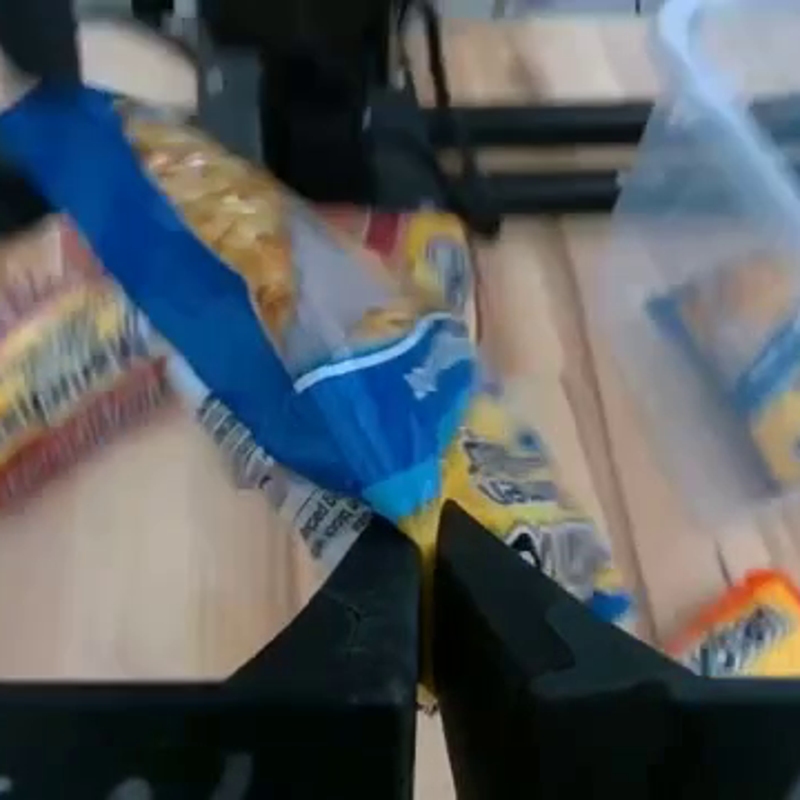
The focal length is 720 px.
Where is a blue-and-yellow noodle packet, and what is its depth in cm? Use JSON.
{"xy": [334, 358], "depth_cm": 10.1}
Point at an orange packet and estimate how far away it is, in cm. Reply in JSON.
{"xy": [765, 634], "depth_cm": 27.2}
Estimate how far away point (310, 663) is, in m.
0.060
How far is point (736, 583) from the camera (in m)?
0.310
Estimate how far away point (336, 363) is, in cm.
10.0
